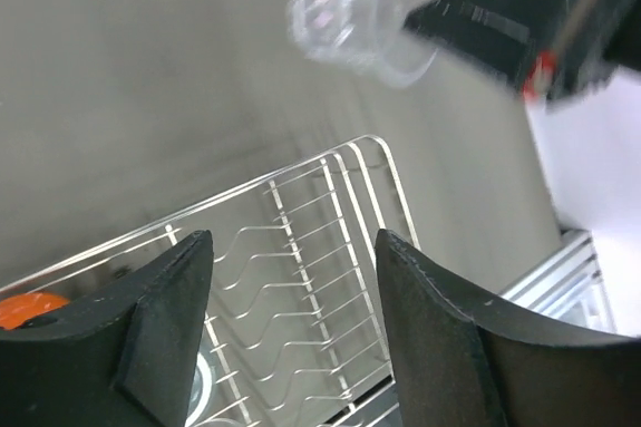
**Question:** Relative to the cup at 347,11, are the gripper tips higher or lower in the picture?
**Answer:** lower

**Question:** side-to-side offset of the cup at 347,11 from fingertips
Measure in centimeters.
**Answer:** 2.9cm right

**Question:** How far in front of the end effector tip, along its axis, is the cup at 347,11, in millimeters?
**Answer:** 145mm

